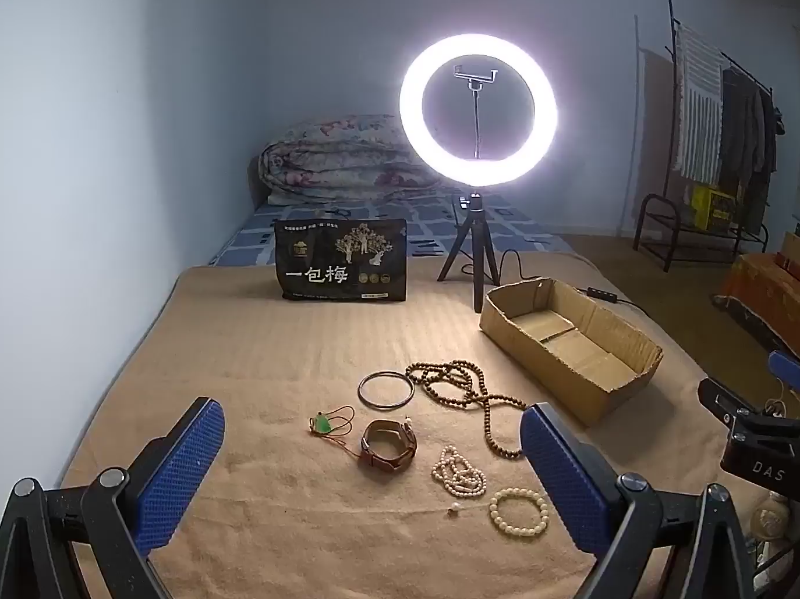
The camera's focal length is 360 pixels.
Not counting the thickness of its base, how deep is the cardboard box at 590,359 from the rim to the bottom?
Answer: Approximately 2.2 in
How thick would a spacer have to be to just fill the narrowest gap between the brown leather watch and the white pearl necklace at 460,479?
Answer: Approximately 0.9 in
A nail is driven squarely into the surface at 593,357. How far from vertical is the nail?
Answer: Approximately 4°
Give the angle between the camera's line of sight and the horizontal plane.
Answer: Approximately 29°
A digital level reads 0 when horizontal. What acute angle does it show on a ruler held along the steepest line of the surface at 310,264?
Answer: Approximately 77°
